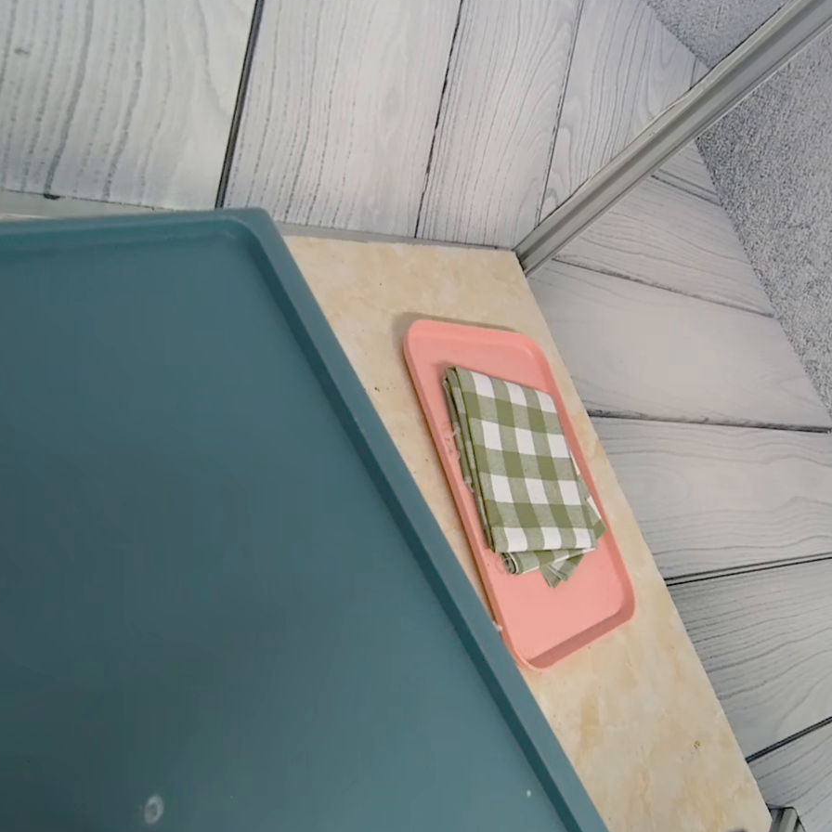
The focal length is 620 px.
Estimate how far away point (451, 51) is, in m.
0.45
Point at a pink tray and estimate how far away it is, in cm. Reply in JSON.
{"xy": [552, 621], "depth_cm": 55.6}
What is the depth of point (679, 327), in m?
0.71
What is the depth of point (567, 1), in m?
0.46
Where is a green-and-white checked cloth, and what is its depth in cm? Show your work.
Location: (534, 501)
Edge pixels: (480, 373), (565, 578)
Size in the image = √((565 - 480)² + (578 - 373)²) = 222 px
True size ≈ 19.5 cm
Depth = focal length × true size / size in the image = 620 × 19.5 / 222 = 54.5 cm
